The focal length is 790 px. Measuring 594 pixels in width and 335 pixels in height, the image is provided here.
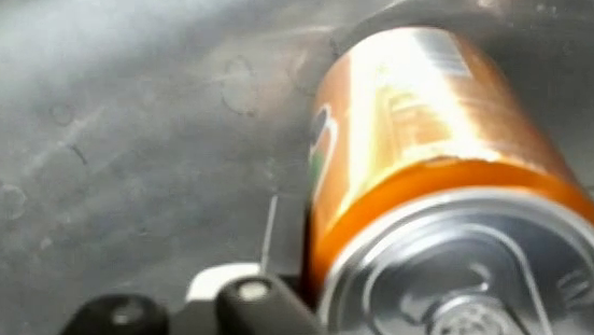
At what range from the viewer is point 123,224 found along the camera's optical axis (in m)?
0.247

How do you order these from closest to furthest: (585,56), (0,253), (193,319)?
(193,319) → (585,56) → (0,253)

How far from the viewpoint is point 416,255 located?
0.135 meters

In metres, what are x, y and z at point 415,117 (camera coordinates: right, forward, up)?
(0.023, 0.156, 0.010)

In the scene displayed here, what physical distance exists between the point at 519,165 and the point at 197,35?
0.387 feet

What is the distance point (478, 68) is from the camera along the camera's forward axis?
0.187 meters

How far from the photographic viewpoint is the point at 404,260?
0.443 feet

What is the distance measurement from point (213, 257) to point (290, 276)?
123mm

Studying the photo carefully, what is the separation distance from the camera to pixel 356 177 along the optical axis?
146mm

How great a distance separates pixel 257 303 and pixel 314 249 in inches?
0.90

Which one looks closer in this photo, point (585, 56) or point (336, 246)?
point (336, 246)

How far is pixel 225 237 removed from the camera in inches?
9.78

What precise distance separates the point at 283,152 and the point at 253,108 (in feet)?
0.054

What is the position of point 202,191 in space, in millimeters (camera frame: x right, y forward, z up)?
(-29, 243, -7)

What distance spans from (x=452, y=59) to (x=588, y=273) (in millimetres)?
68

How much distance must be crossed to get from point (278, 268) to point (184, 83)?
109 millimetres

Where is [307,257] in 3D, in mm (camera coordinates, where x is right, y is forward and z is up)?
(2, 144, -16)

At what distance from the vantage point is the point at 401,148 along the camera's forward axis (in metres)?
0.146

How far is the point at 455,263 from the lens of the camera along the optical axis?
135mm

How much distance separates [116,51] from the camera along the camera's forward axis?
22.7 cm

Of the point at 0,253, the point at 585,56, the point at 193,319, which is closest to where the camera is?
the point at 193,319

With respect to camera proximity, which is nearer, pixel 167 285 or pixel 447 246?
pixel 447 246
